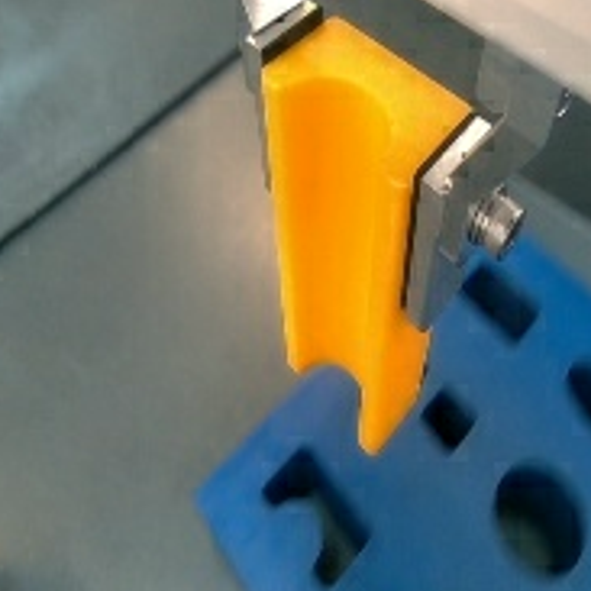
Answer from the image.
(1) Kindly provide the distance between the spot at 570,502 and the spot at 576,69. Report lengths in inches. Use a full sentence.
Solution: From the spot at 570,502 to the spot at 576,69 it is 8.6 in.
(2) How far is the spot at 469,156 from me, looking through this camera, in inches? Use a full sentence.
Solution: From where the picture was taken, the spot at 469,156 is about 4.1 in away.
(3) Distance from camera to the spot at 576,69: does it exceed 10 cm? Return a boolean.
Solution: False
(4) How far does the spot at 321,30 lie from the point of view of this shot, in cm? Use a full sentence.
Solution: The distance between the lens and the spot at 321,30 is 13.7 cm.
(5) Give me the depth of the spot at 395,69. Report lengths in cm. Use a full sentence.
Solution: The distance between the lens and the spot at 395,69 is 12.8 cm.
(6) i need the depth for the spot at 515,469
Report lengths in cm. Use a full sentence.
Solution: The depth of the spot at 515,469 is 24.5 cm.
